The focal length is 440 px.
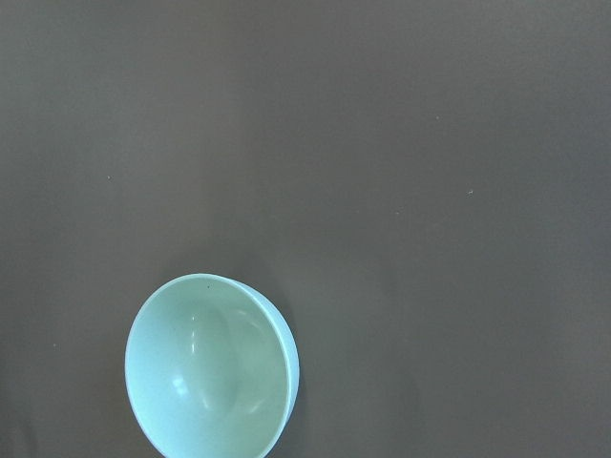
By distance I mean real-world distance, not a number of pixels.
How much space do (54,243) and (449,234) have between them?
1.222ft

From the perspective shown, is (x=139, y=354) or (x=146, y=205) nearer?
(x=139, y=354)

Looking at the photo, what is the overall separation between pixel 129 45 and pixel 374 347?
346 millimetres

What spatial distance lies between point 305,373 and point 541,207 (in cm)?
19.8

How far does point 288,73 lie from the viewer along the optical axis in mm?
345

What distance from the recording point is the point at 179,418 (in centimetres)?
32.9

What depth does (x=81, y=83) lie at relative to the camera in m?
0.432

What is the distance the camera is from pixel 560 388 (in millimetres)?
266

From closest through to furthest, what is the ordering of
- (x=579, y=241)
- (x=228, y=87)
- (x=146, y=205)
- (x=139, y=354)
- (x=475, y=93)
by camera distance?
(x=579, y=241) < (x=475, y=93) < (x=139, y=354) < (x=228, y=87) < (x=146, y=205)

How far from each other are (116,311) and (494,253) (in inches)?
12.68

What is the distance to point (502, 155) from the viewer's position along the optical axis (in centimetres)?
28.4

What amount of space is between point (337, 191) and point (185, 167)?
140 millimetres

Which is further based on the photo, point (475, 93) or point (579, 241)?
point (475, 93)

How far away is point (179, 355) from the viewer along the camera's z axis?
0.342m

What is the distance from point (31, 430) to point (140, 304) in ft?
0.631

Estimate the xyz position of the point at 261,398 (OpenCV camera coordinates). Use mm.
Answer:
(-35, 130, 335)

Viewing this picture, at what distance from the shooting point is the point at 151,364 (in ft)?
1.086

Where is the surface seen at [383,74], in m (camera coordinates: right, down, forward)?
(0.055, -0.110, 0.316)

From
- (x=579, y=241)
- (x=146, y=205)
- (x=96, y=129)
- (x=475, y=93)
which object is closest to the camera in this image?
(x=579, y=241)

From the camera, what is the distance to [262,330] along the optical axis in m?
0.339

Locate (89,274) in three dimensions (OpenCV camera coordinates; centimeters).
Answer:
(-20.6, 4.4, 41.8)

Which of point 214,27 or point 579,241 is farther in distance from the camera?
point 214,27

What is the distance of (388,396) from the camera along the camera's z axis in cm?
30.5
